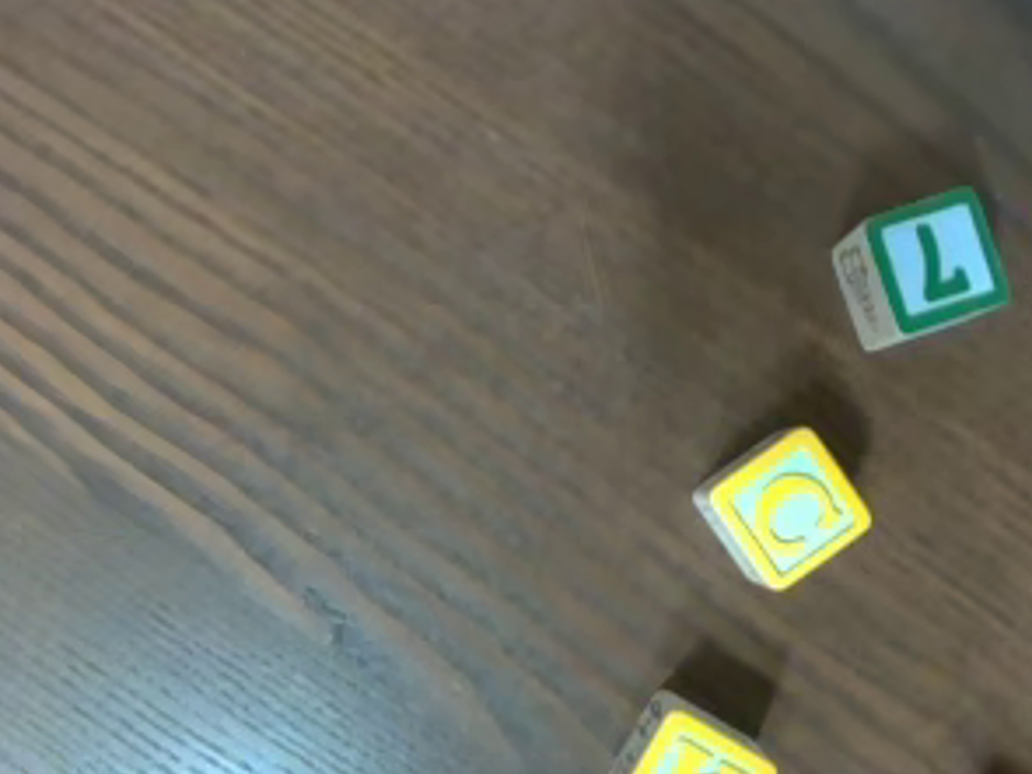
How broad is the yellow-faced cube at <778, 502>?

About 1.3 inches across.

